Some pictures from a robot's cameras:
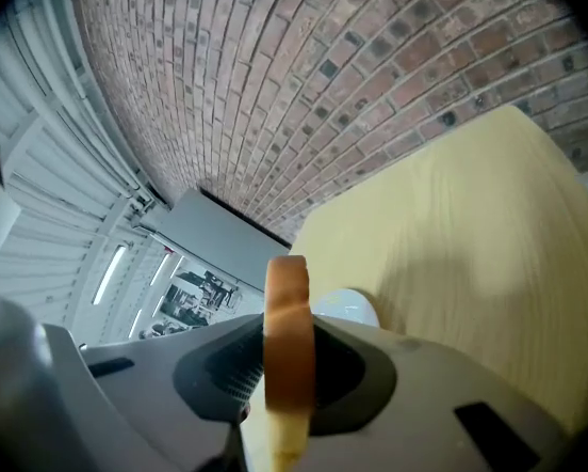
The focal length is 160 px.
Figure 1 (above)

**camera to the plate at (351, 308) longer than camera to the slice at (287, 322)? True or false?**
true

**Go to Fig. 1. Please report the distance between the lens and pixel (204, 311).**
around 15.0 ft

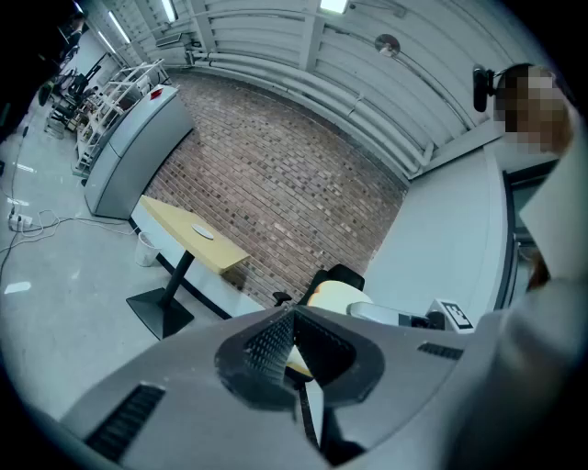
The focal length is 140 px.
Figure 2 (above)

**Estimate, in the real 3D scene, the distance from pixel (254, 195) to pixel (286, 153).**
around 2.1 ft

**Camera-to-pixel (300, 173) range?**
around 4.7 ft

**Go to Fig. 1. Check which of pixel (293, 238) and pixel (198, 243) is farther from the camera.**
pixel (293, 238)

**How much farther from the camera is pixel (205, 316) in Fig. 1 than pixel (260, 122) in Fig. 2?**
10.2 ft

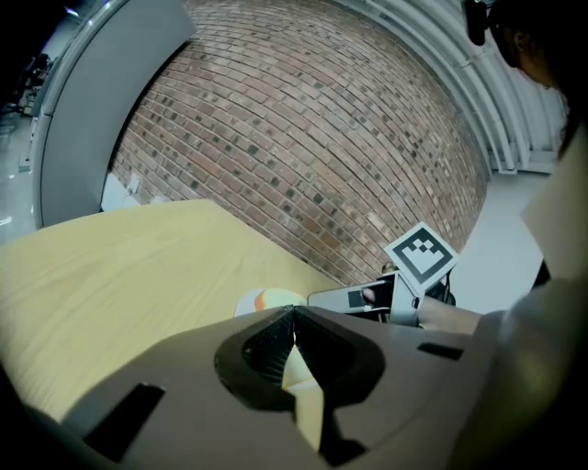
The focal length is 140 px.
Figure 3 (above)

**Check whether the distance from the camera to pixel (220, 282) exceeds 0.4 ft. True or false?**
true

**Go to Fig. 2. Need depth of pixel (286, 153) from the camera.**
around 4.7 ft

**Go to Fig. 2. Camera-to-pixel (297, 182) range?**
around 4.7 ft

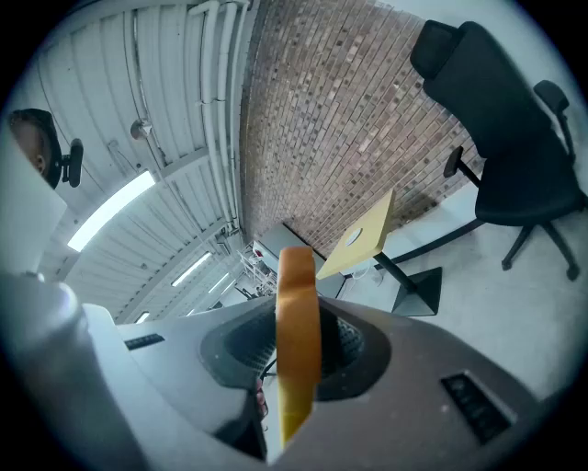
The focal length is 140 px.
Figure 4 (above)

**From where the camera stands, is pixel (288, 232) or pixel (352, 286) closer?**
pixel (352, 286)

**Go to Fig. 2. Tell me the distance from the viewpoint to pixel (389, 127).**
around 3.7 ft

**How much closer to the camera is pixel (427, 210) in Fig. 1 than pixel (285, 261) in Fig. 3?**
0.8 ft

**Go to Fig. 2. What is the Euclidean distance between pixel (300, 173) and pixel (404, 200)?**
around 4.7 ft

